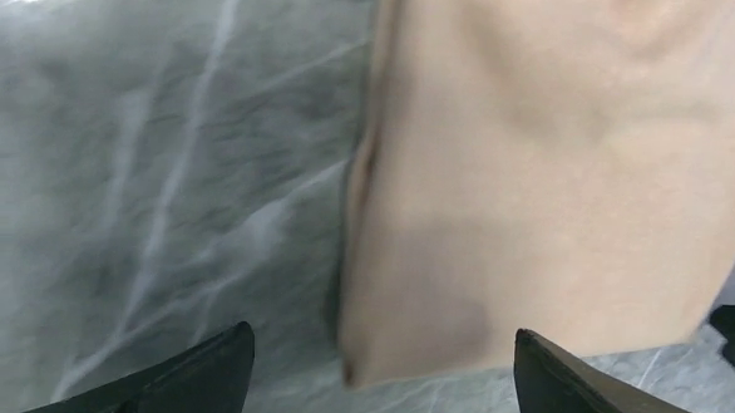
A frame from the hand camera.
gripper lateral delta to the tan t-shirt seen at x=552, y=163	2.3 in to the right.
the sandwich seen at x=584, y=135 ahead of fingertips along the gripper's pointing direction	Not in frame.
